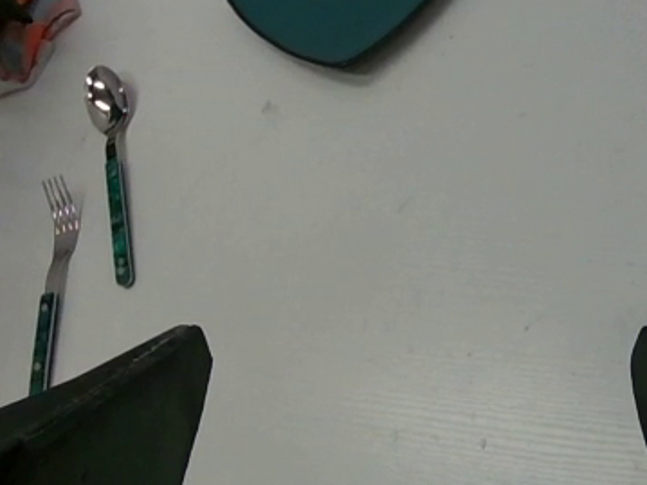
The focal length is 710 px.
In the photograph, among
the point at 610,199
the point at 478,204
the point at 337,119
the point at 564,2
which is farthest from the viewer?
the point at 337,119

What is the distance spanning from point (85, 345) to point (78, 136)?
7.99 inches

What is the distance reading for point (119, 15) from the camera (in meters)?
0.696

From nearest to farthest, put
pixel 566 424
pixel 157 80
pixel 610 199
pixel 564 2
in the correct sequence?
1. pixel 566 424
2. pixel 610 199
3. pixel 564 2
4. pixel 157 80

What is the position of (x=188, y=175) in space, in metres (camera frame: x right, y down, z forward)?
(-0.102, -0.051, 0.564)

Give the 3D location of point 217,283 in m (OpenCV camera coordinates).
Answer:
(-0.072, 0.029, 0.507)

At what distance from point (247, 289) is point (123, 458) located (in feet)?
1.242

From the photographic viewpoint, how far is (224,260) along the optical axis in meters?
0.512

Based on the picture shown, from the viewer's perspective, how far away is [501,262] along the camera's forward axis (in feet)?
1.339

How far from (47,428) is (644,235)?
1.152 ft

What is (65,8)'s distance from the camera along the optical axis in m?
0.732

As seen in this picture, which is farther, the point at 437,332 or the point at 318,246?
the point at 318,246

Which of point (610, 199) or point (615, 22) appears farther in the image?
point (615, 22)

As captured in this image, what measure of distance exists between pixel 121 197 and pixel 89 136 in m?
0.094

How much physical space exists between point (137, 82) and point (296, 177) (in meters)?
0.214

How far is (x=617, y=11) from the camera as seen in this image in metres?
0.439

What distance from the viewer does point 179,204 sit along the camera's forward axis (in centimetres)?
55.6

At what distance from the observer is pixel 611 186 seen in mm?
394

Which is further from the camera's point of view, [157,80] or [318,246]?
[157,80]

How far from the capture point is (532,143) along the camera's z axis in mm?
430

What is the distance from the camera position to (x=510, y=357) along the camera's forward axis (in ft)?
1.258

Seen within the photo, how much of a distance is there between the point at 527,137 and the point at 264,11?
0.251 meters

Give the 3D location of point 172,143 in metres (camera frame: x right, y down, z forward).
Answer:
(-0.119, -0.079, 0.588)
